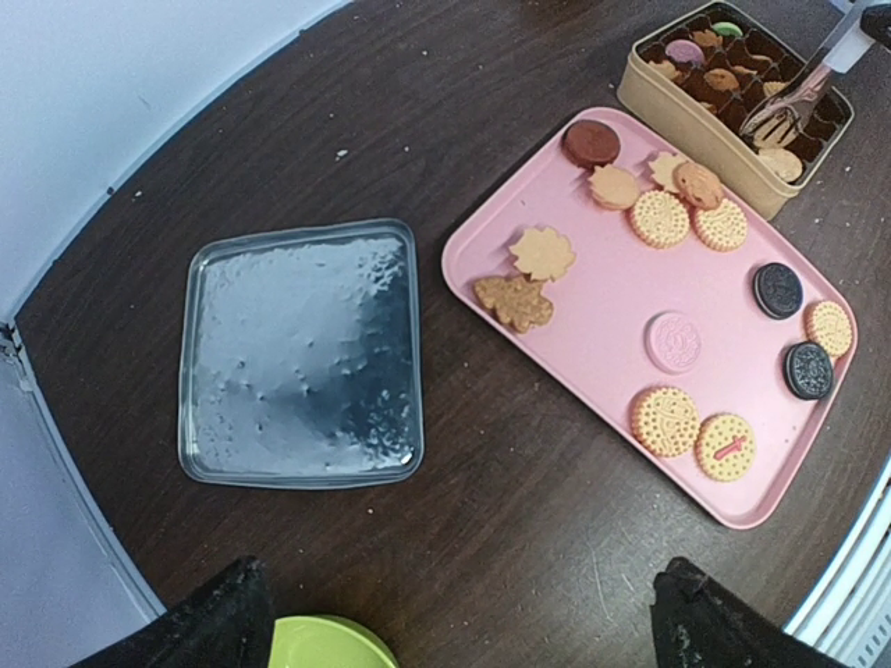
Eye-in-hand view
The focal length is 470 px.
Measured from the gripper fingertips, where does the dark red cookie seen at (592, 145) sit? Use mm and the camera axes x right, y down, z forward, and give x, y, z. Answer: (104, -212, 242)
